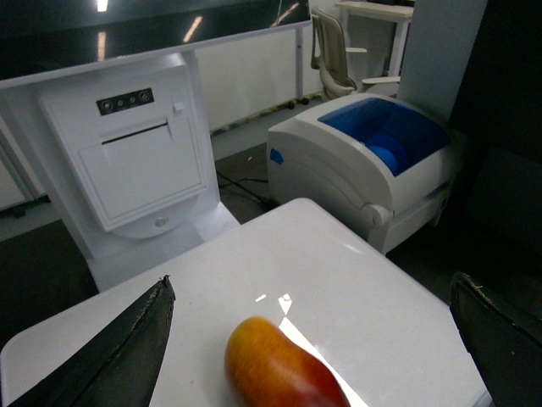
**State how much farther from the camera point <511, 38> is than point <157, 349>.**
250 mm.

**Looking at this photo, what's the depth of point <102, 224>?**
344 mm.

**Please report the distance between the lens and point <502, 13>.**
338 mm.

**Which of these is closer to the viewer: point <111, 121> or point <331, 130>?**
Point <111, 121>.

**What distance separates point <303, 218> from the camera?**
424 mm.

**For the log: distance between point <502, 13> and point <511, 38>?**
26 mm.

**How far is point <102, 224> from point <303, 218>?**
225 mm.

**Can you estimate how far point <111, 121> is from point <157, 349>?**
268 mm.

